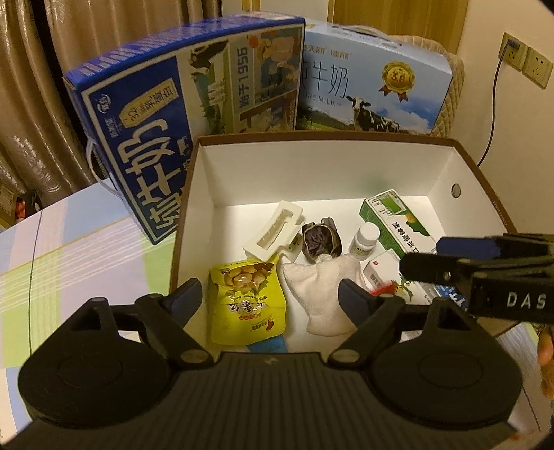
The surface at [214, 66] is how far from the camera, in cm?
22.2 centimeters

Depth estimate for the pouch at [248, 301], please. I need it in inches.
9.8 inches

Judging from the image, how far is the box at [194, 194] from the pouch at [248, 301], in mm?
118 millimeters

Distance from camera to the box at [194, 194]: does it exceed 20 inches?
no

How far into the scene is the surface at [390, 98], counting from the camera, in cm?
31.3 centimeters

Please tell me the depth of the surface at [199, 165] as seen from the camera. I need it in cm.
27.0 centimeters

